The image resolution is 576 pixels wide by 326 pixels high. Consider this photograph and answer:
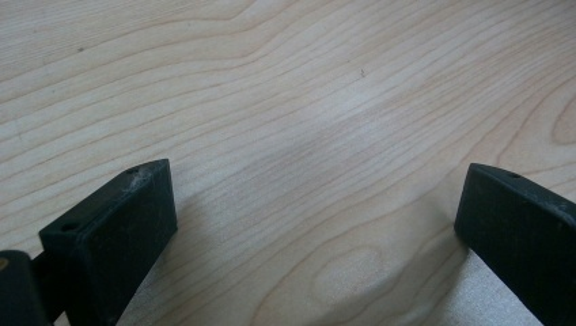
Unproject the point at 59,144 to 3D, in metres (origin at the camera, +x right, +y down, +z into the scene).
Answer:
(-0.083, -0.006, 0.106)

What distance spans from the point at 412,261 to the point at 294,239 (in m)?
0.037

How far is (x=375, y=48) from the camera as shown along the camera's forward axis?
127 millimetres

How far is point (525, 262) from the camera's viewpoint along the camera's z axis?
2.49 inches

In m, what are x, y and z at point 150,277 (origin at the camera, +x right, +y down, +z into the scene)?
(-0.041, 0.034, 0.087)

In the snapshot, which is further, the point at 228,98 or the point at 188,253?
the point at 228,98

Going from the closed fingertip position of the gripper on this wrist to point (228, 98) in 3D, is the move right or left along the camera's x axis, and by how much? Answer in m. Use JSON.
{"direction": "left", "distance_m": 0.033}

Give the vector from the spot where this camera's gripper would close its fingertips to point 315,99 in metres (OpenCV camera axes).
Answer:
(0.001, -0.031, 0.003)

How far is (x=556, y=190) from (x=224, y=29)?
142 mm

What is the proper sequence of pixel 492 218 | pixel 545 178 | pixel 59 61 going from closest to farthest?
1. pixel 492 218
2. pixel 545 178
3. pixel 59 61

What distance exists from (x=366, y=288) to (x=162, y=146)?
8.3cm

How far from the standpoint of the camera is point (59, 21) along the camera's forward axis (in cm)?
13.3

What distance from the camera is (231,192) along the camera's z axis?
0.325ft

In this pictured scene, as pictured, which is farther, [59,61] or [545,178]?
[59,61]

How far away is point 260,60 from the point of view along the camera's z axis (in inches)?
4.88

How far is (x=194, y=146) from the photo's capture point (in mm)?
106

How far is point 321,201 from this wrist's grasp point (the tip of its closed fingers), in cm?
1.6

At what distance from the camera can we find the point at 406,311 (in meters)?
0.084

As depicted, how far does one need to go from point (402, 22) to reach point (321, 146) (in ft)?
0.251

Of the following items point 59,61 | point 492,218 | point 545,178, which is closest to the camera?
point 492,218

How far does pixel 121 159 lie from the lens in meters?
0.104

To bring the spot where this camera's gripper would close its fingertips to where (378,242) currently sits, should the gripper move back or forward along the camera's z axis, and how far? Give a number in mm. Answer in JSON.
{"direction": "back", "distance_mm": 20}

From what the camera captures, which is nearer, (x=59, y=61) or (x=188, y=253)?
(x=188, y=253)

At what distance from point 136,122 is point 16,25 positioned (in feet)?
0.271

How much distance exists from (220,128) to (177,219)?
36 mm

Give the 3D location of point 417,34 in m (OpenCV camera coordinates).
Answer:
(0.059, -0.058, 0.131)

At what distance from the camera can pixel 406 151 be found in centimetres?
10.6
